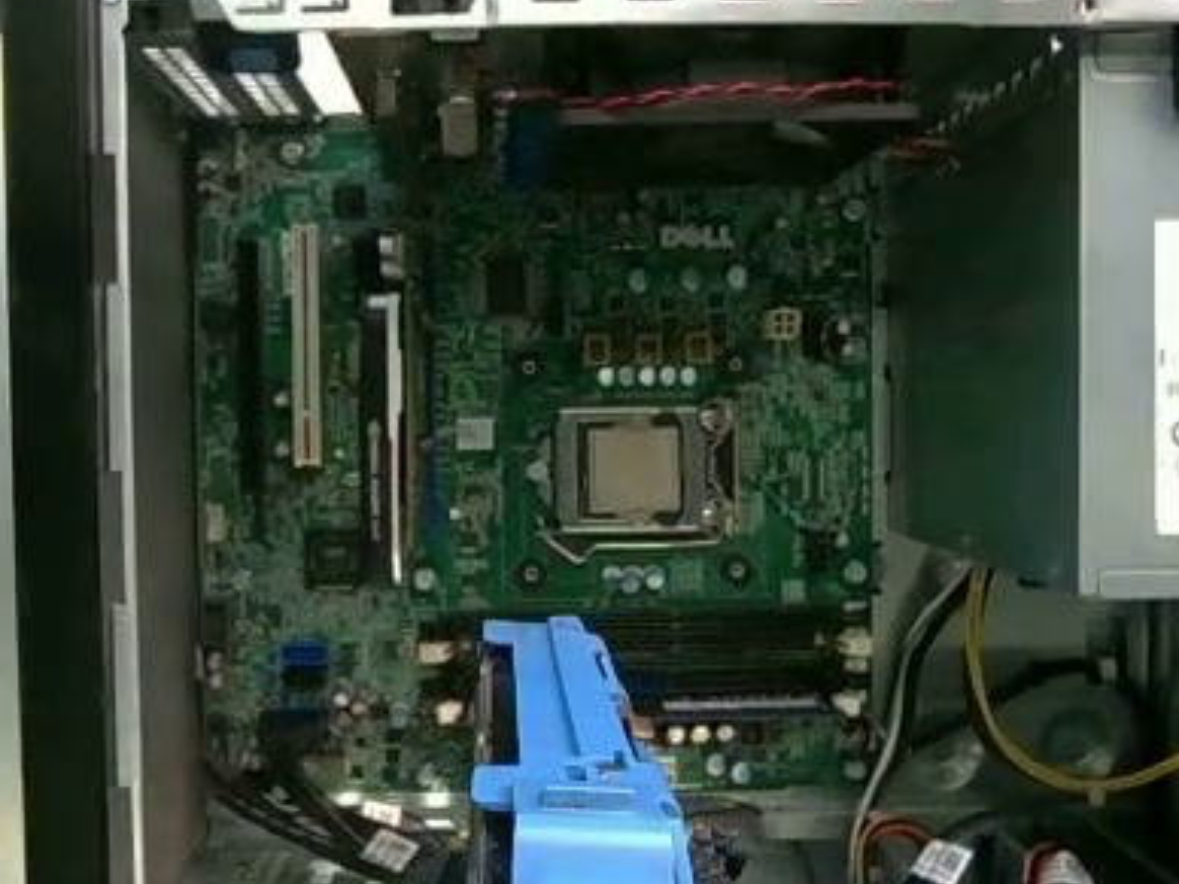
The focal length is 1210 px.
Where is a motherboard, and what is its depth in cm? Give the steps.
Position in the image: (502, 390)
Edges: (205, 457), (873, 457)
Apparent size = 873 - 205 = 668 px
True size ≈ 24.2 cm
Distance = focal length * true size / apparent size = 1210 * 24.2 / 668 = 43.8 cm
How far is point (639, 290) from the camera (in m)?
0.427
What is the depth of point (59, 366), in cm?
27.9
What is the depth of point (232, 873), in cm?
41.4
